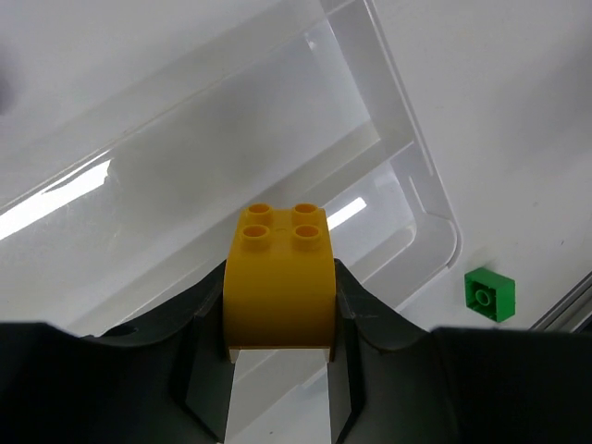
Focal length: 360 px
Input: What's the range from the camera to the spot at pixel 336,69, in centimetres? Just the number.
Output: 21.3
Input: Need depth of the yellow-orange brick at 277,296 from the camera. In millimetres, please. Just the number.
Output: 103
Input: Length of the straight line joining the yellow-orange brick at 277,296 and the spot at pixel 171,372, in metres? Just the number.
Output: 0.044
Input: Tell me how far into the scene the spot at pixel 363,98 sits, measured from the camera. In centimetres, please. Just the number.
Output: 22.2
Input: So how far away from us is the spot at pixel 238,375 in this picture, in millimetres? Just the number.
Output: 235
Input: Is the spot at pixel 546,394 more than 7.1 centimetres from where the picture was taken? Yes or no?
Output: No.
